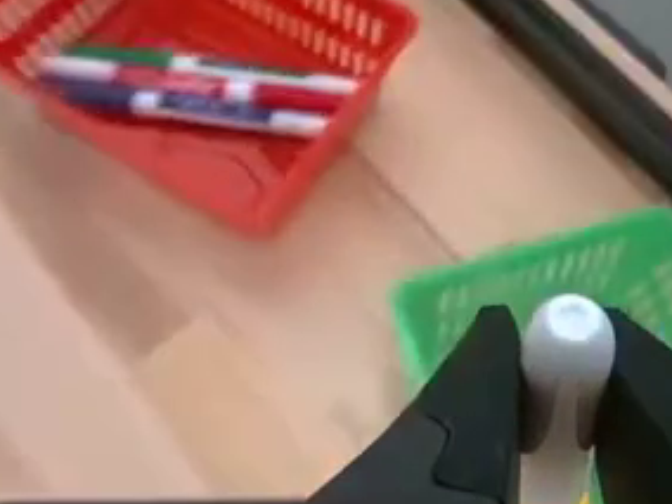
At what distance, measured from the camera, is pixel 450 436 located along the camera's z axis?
0.069 metres

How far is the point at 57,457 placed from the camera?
30.7cm

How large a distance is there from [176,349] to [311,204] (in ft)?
0.263

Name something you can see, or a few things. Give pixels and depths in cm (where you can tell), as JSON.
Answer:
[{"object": "white yellow-capped marker", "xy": [564, 360], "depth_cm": 8.4}, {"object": "green mesh basket", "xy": [651, 275]}]

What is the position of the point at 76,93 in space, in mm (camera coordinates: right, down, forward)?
(-109, -69, 351)

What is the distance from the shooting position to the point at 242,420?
0.309m

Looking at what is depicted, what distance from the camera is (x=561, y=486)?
0.332 feet

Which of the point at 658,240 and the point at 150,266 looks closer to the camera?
the point at 658,240

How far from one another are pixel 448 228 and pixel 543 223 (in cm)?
4.3

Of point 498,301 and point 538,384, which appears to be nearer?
point 538,384

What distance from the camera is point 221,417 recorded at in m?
0.309

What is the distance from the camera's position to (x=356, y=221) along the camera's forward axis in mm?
336

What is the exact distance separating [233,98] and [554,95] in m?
0.149

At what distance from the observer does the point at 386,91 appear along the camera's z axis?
36.0 cm

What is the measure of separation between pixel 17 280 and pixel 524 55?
0.243 metres

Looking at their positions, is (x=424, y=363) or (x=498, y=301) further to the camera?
(x=498, y=301)

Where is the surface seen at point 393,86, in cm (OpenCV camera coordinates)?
(2.8, -7.8, 36.1)

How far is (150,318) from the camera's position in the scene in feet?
1.066
